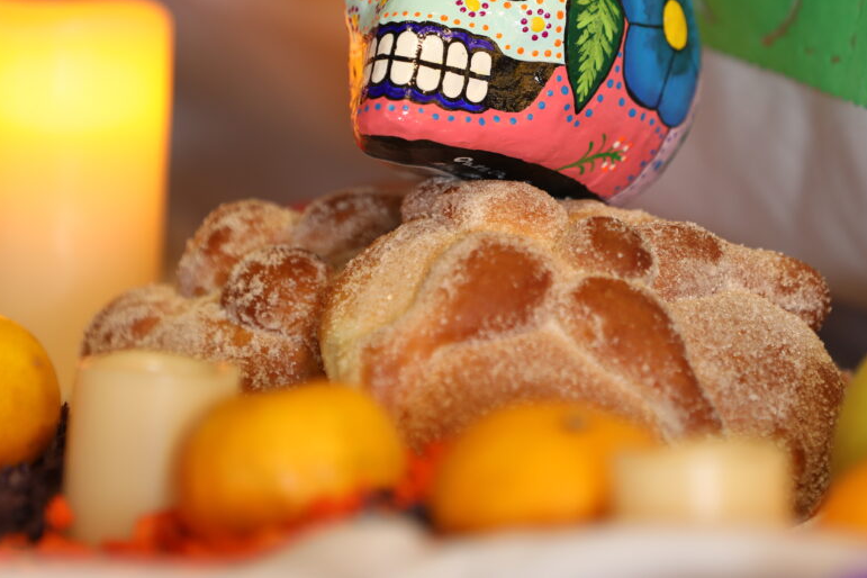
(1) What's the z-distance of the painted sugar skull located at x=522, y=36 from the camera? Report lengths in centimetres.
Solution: Around 64.4 centimetres.
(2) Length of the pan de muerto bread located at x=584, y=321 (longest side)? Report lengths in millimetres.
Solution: Around 133 millimetres.
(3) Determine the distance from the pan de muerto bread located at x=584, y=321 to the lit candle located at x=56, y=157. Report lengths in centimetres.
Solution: Around 28.2 centimetres.
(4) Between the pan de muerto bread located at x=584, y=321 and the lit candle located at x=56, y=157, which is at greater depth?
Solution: The lit candle.
